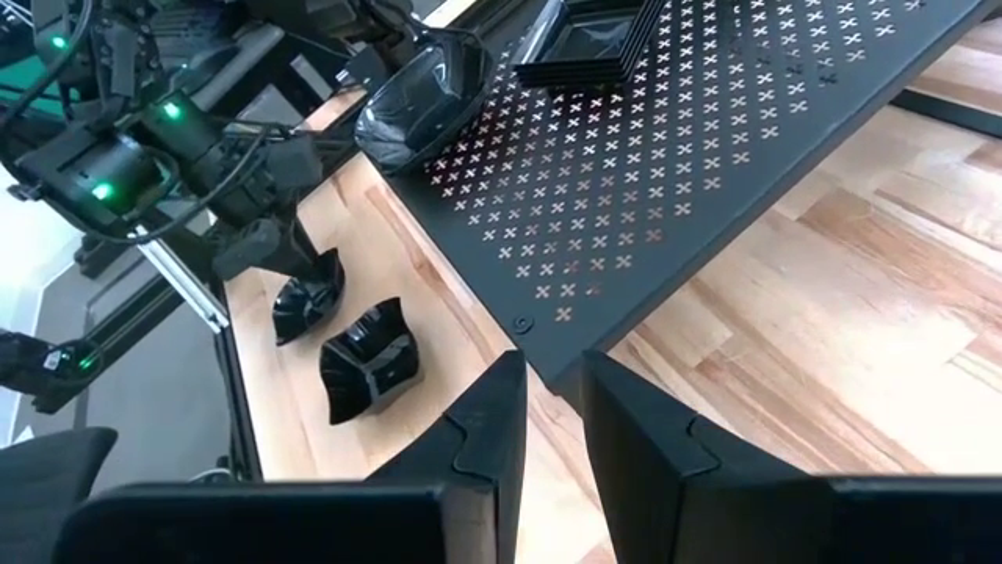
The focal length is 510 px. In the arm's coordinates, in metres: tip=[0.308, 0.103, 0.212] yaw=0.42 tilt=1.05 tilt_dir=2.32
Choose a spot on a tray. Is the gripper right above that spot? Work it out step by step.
Tray: at (736, 141)
Spot straight below the gripper: (736, 529)
Gap right in the image ~ 0.053 m
Gap up in the image ~ 0.122 m
Image right, in the arm's axes = (cos(yaw), sin(yaw)) = (cos(0.42), sin(0.42)) = (0.913, 0.408)
Image up, in the arm's axes = (-sin(yaw), cos(yaw)) = (-0.408, 0.913)
Move = gap right * image right + gap up * image up = 0.053 * (0.913, 0.408) + 0.122 * (-0.408, 0.913) = (-0.001, 0.133) m
Goal = tip + move = (0.308, 0.103) + (-0.001, 0.133) = (0.307, 0.236) m
Distance to move = sqrt((-0.001)**2 + 0.133**2) = 0.133 m
Lined up (within 0.02 m)? 0.133 >= 0.02, so no
